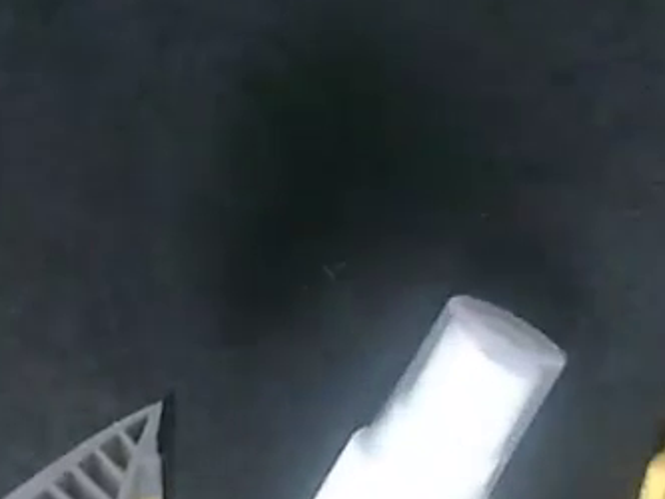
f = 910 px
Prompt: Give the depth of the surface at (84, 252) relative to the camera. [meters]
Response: Somewhere near 0.138 m.

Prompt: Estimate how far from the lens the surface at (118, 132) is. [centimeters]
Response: I'd estimate 13.3 cm.

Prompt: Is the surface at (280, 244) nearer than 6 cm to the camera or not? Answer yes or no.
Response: no

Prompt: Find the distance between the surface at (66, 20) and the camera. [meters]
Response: Approximately 0.129 m.

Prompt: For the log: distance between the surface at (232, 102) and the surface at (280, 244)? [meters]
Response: The distance is about 0.022 m.

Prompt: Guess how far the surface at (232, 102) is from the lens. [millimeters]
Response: 131 mm.

